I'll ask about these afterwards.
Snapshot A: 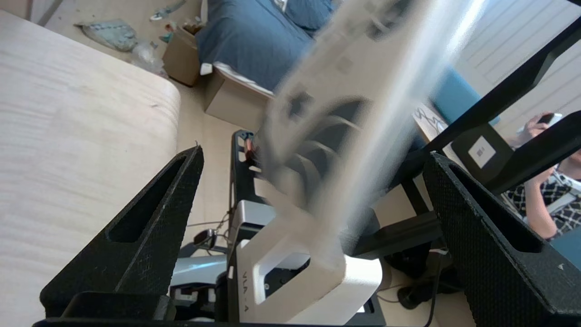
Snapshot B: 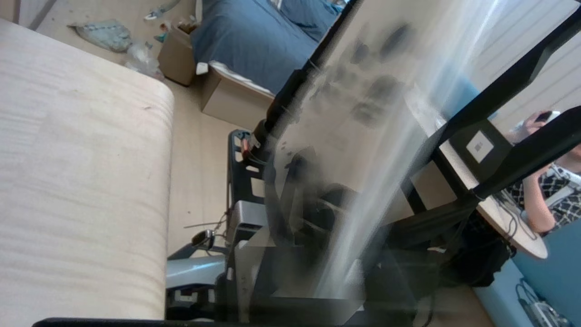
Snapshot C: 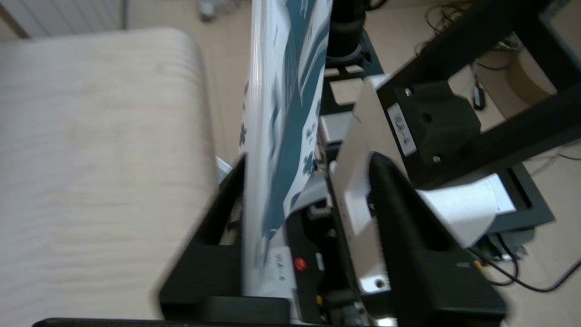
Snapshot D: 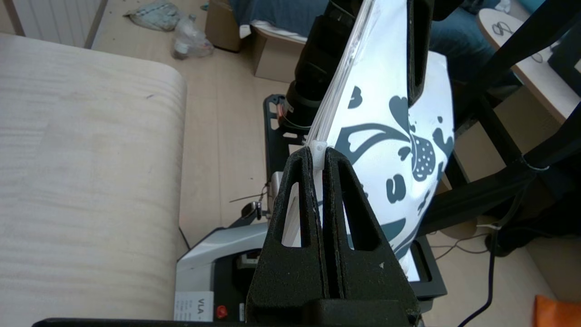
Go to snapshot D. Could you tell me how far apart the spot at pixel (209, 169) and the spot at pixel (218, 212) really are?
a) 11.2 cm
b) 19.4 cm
b) 19.4 cm
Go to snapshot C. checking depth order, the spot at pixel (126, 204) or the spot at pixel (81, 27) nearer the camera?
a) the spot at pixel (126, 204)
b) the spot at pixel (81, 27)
a) the spot at pixel (126, 204)
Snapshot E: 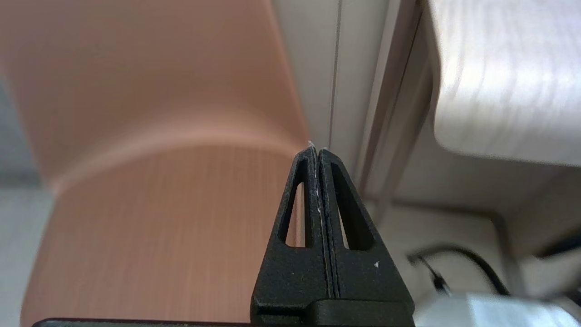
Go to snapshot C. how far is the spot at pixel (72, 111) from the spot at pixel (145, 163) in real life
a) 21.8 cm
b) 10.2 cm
b) 10.2 cm
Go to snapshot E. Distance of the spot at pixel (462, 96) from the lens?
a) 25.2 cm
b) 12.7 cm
a) 25.2 cm
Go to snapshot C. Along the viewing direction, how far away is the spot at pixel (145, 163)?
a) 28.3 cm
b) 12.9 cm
a) 28.3 cm
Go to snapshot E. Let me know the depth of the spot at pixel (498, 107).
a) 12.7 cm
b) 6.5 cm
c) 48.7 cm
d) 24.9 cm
d) 24.9 cm
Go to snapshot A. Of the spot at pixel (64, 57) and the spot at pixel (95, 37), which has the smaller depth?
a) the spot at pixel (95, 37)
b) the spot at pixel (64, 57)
b) the spot at pixel (64, 57)
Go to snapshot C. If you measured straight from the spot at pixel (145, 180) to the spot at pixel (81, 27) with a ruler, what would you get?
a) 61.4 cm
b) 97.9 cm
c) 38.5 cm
b) 97.9 cm
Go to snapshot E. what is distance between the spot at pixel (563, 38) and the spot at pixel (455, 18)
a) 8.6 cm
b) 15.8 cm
a) 8.6 cm
